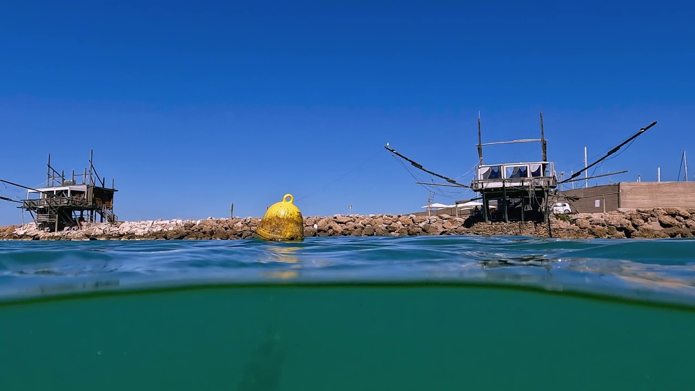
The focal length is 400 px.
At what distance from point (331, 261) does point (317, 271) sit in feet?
3.31

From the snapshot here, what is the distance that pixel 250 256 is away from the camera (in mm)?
6809

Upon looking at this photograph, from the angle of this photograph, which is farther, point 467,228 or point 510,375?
point 467,228

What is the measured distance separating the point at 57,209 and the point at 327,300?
1735 inches

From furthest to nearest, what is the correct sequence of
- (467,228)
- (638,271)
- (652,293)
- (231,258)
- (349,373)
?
(467,228)
(231,258)
(638,271)
(652,293)
(349,373)

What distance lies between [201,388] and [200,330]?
778 mm

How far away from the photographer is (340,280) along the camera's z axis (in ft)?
16.2

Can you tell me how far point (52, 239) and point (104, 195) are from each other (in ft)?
23.3

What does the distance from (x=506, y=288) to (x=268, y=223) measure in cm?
645

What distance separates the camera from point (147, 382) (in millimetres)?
3381

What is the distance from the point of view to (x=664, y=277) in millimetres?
4895

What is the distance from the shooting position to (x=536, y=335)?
4094 millimetres

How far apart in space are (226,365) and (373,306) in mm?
1735

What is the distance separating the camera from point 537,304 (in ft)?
15.1

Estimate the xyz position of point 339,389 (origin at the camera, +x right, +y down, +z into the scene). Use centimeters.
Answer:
(-7, 165, 345)

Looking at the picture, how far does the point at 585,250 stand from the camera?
7562mm

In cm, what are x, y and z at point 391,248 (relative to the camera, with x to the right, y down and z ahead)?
(85, 103, 777)

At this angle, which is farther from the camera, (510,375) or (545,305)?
(545,305)

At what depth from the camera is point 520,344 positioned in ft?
12.9

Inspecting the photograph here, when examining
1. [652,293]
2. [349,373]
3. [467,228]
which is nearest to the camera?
[349,373]

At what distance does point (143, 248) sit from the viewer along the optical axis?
8.92 metres

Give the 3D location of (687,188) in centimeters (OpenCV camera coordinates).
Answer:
(2576, -56, 3069)
